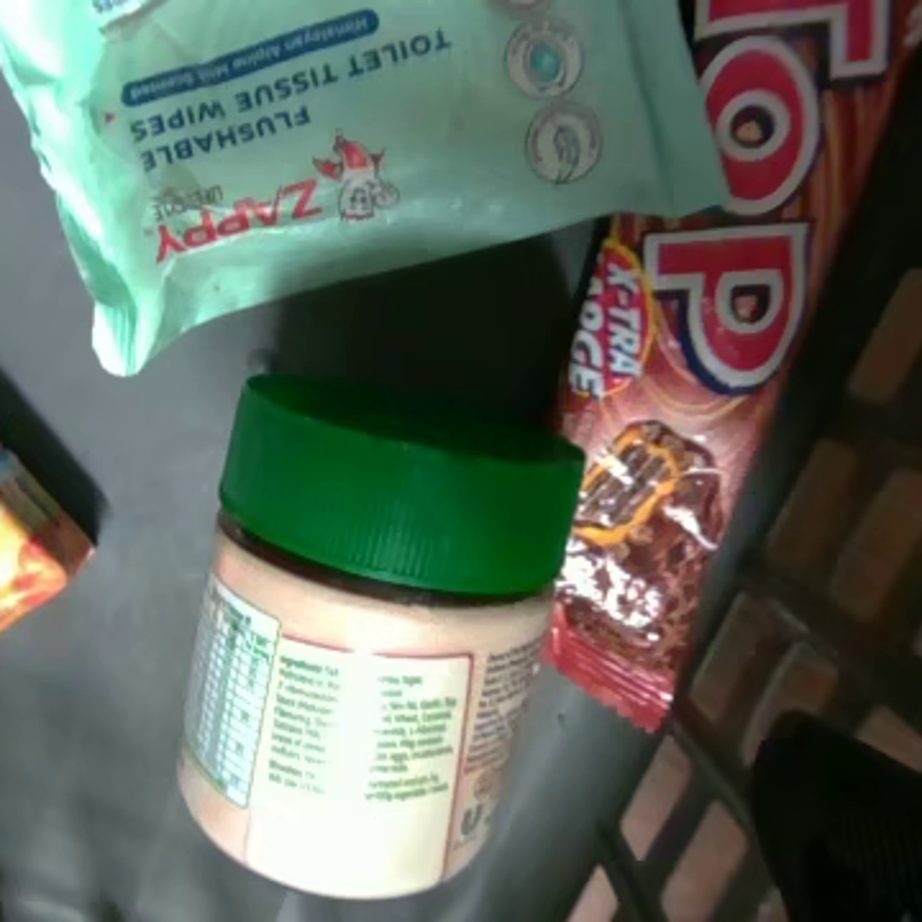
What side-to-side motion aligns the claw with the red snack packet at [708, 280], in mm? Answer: 71 right
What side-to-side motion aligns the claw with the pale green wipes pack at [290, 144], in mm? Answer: 11 left
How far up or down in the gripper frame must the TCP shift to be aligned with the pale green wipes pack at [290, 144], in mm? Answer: 57 up
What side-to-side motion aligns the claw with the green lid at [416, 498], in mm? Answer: 11 right
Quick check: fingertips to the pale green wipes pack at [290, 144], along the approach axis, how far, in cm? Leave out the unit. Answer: 9.3
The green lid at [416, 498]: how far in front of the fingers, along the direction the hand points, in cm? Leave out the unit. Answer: 4.2
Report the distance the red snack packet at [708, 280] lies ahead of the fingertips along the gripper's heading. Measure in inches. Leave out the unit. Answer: 3.6
